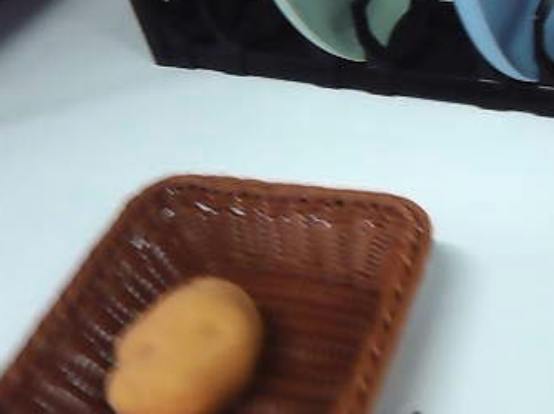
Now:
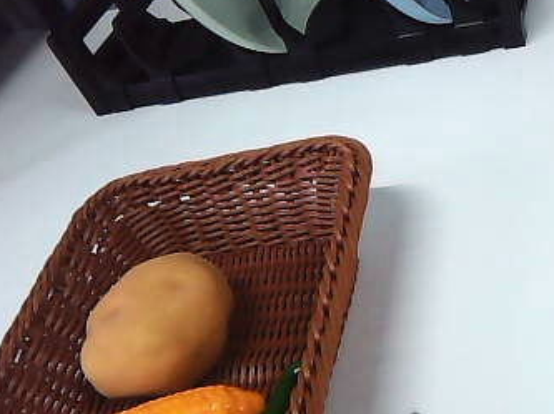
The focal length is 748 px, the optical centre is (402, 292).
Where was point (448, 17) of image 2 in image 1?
[533, 76]
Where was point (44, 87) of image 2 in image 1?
[107, 12]
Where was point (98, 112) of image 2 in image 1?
[159, 61]
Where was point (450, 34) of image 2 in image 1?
[530, 91]
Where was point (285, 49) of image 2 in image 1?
[362, 58]
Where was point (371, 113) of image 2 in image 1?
[435, 150]
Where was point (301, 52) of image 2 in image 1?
[378, 65]
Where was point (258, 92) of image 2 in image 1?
[324, 89]
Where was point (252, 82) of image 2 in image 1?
[319, 77]
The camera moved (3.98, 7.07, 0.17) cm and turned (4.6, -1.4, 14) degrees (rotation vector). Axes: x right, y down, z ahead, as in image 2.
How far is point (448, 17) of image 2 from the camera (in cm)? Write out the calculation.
Same point in image 1: (533, 76)
Lens distortion: small
With the camera's turn undone = (533, 76) rotated by (-4.6, 1.4, -14) degrees = (501, 112)
Disparity in y = 112 - 17 = 95 px
Pixels from centre = 112 - 292 = -180 px
Depth = (focal length · move down - pixels from centre · move ahead) / disparity = (748 · 7.07 - (-180) · 0.17) / 95 = (5288.36 - (-30.6)) / 95 = 5318.96 / 95 = 56.0 cm
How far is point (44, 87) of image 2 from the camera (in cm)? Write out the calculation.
Same point in image 1: (107, 12)
Lens distortion: small
With the camera's turn undone = (107, 12) rotated by (-4.6, 1.4, -14) degrees = (84, 154)
Disparity in y = 154 - 87 = 67 px
Pixels from centre = 154 - 292 = -138 px
Depth = (focal length · move down - pixels from centre · move ahead) / disparity = (748 · 7.07 - (-138) · 0.17) / 67 = (5288.36 - (-23.46)) / 67 = 5311.82 / 67 = 79.3 cm
